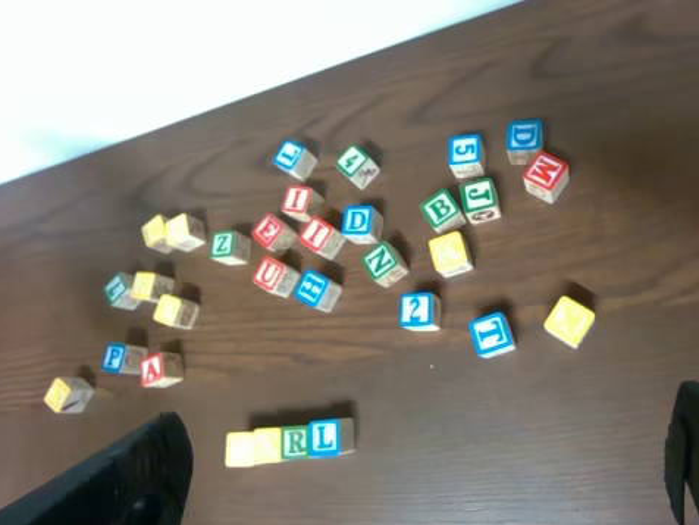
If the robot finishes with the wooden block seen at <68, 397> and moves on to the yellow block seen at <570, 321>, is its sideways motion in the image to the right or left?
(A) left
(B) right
(B)

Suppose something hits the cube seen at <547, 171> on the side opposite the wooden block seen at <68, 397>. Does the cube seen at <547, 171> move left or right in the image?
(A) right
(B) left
(B)

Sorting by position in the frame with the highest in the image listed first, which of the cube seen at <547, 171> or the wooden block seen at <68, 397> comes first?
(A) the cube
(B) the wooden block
(A)

